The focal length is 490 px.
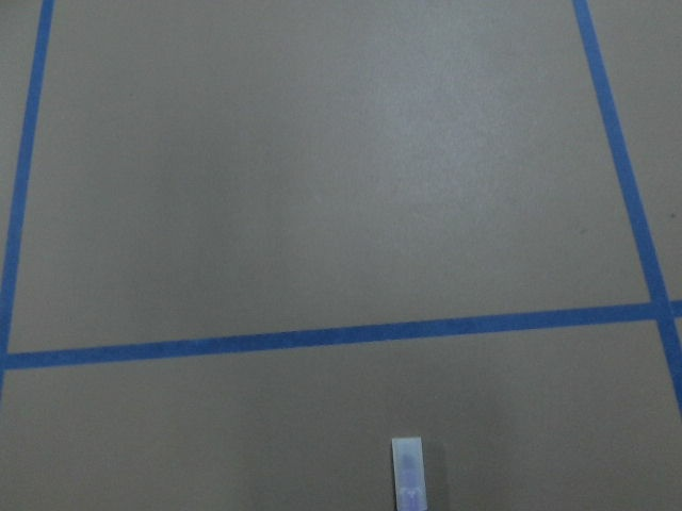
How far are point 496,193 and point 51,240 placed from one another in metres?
0.29

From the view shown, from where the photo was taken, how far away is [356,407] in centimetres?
27.7

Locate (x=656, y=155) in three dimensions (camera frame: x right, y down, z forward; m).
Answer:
(0.199, -0.062, 0.308)

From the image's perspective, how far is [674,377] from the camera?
270mm

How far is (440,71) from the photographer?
338mm

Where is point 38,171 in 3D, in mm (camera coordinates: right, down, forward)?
(-209, -57, 339)

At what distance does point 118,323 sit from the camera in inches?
11.90

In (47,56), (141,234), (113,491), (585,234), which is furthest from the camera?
(47,56)

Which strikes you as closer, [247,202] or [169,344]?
[169,344]

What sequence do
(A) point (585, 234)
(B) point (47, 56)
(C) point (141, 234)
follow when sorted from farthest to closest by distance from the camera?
(B) point (47, 56) > (C) point (141, 234) > (A) point (585, 234)

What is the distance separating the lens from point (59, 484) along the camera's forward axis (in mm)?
276

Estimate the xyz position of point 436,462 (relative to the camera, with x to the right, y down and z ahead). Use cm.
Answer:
(5.1, 11.3, 26.6)

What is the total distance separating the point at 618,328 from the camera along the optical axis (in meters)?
0.28

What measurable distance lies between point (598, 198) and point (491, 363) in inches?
4.86

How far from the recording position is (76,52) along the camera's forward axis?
0.37 m

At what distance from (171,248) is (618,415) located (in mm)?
279

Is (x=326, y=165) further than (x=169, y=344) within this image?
Yes

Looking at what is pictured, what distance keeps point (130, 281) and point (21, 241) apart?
0.08 m

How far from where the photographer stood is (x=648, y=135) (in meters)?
0.31

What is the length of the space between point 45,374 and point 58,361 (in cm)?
1.0

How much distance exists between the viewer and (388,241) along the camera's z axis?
305 mm

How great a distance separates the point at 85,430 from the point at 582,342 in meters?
0.29
